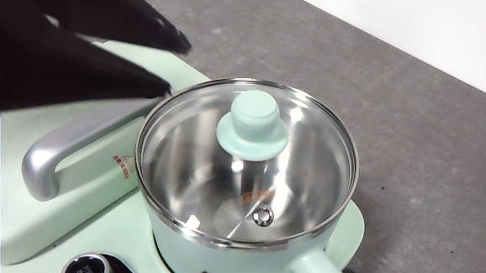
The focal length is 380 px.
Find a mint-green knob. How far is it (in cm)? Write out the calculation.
Pixel: (250, 131)
Endpoints: (237, 155), (275, 101)
Size in pixels = sqrt((275 - 237)^2 + (155 - 101)^2) = 66 px
True size ≈ 4.3 cm
Distance from the camera = focal length * true size / size in pixels = 380 * 4.3 / 66 = 24.8 cm
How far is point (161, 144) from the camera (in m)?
0.29
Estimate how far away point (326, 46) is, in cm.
64.0
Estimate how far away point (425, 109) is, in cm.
56.6
